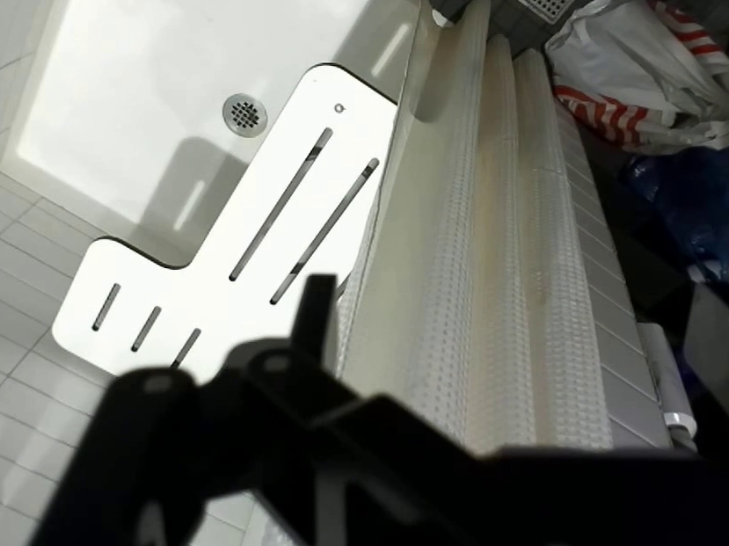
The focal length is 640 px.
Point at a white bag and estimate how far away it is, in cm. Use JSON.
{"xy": [645, 74], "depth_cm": 139.9}
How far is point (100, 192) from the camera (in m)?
1.977
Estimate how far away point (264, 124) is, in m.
1.799
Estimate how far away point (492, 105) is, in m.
1.164
